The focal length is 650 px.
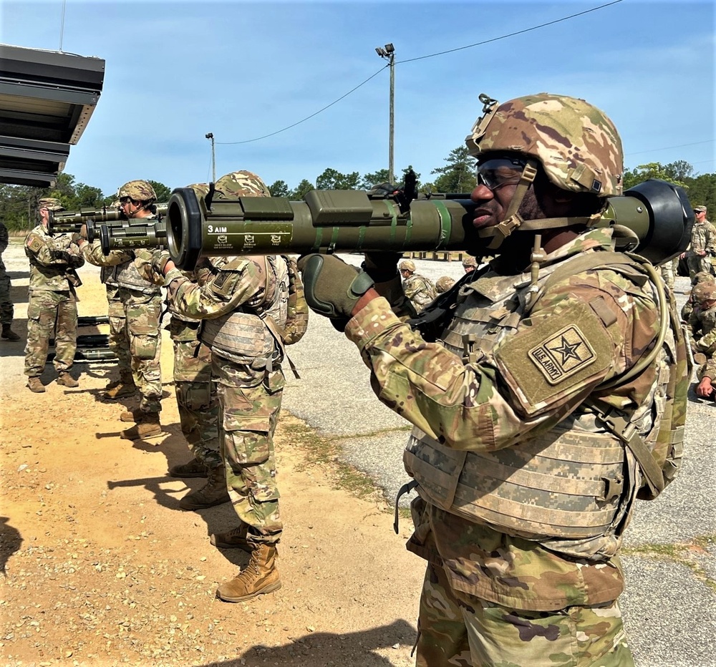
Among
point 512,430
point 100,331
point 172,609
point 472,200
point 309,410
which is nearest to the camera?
point 512,430

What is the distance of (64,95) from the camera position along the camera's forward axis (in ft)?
18.2

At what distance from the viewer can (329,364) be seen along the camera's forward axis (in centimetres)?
983

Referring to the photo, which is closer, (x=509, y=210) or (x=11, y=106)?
(x=509, y=210)

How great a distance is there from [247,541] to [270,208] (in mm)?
2724

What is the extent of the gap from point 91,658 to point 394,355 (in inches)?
103

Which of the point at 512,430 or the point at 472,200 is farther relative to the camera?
the point at 472,200

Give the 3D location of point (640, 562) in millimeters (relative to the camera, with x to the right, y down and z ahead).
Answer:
(1779, 1441, 4074)

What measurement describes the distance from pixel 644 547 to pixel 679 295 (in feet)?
42.5

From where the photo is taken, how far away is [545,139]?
73.1 inches

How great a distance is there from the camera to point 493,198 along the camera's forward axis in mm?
1922

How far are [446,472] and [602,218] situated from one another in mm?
934

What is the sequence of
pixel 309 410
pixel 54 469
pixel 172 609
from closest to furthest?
pixel 172 609, pixel 54 469, pixel 309 410

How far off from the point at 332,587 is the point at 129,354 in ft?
16.0

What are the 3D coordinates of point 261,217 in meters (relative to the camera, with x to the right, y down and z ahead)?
(-0.26, -0.32, 1.78)

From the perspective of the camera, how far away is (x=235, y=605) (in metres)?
3.73

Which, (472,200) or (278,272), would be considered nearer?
(472,200)

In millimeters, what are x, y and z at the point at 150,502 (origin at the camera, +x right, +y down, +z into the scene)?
(-1626, 1328, 5074)

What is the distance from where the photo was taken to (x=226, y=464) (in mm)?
3977

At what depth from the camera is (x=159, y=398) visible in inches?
260

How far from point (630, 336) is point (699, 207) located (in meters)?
11.6

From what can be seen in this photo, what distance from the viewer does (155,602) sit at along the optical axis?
147 inches

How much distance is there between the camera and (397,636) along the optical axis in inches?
135
